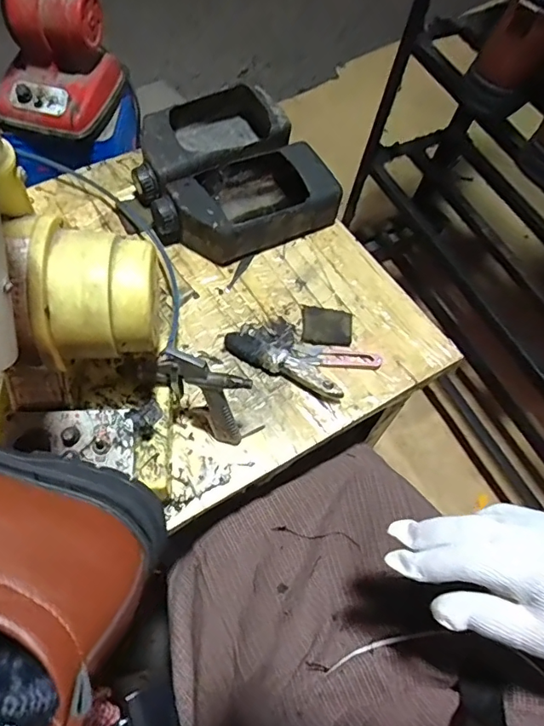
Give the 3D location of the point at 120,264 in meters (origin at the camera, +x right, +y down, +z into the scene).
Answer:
(-0.115, -0.073, 0.369)

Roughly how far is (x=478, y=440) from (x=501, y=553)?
81.0 centimetres

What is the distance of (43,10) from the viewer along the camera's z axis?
0.82 metres

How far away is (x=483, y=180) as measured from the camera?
3.588ft

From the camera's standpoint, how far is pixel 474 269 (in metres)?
0.97

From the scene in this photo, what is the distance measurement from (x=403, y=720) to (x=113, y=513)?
0.959ft

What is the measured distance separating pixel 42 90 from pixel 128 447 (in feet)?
2.56

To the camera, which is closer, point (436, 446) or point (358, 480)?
point (358, 480)

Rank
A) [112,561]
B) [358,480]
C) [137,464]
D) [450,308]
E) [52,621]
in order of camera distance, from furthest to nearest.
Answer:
[450,308], [358,480], [137,464], [112,561], [52,621]

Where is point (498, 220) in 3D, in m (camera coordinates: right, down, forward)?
(0.497, -0.312, 1.139)

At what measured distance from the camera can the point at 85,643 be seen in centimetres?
20.2

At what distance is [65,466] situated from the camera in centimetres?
28.1

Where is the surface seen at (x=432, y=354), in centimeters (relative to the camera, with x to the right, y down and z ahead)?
(19.0, -0.9, 60.0)

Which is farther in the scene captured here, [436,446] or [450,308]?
[450,308]

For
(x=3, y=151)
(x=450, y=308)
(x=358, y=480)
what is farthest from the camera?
(x=450, y=308)

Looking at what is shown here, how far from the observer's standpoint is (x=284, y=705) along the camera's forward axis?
416 millimetres

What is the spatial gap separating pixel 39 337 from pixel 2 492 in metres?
0.15

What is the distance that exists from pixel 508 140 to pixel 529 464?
2.163 ft

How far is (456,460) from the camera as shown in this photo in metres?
1.09

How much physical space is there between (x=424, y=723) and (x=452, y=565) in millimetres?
141

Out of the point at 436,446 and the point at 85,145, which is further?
the point at 436,446

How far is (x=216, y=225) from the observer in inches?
23.12

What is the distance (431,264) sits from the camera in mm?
1237
